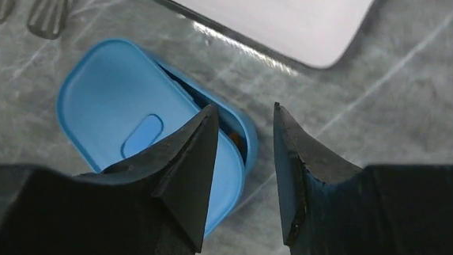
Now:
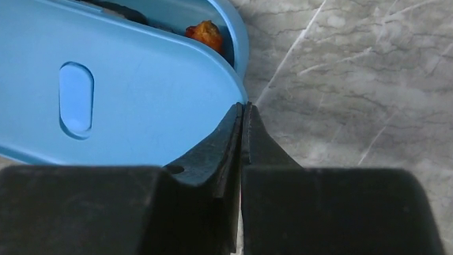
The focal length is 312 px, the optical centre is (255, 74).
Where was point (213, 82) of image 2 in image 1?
[227, 174]
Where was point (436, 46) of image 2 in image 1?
hidden
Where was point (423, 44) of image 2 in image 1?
hidden
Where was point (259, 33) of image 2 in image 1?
[265, 149]
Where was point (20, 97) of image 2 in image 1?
[103, 147]
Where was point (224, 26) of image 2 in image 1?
[243, 138]
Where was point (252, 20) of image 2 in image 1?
[262, 139]
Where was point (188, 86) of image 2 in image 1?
hidden
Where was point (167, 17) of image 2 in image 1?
hidden
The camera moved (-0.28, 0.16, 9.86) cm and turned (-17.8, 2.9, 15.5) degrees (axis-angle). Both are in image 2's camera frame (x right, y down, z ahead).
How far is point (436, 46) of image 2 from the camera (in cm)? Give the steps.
Match in image 1: hidden, so can't triangulate
Depth by eye ≈ 17.9 cm
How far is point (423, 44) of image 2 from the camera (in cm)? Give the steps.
Match in image 1: hidden, so can't triangulate
Depth by eye ≈ 18.0 cm
